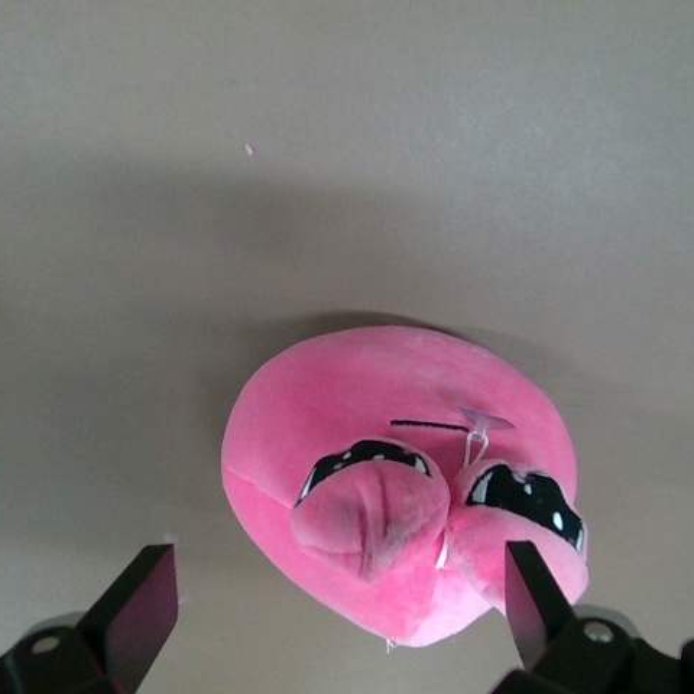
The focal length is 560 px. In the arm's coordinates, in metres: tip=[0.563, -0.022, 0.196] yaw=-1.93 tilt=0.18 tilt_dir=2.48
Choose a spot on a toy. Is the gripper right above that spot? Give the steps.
Toy: at (396, 450)
Where the gripper would land: (348, 510)
Error right in the image ≈ 0.016 m
Error up in the image ≈ 0.011 m
Image right, in the arm's axes = (cos(yaw), sin(yaw)) = (cos(-1.93), sin(-1.93)) = (-0.352, -0.936)
Image up, in the arm's axes = (-sin(yaw), cos(yaw)) = (0.936, -0.352)
Move = error right × image right + error up × image up = 0.016 × (-0.352, -0.936) + 0.011 × (0.936, -0.352) = (0.005, -0.019) m
Target = tip + move = (0.563, -0.022) + (0.005, -0.019) = (0.568, -0.041) m
Length of the move = √(0.005² + (-0.019)²) = 0.01965 m
Lined up (within 0.02 m)? 0.01965 < 0.02, so yes
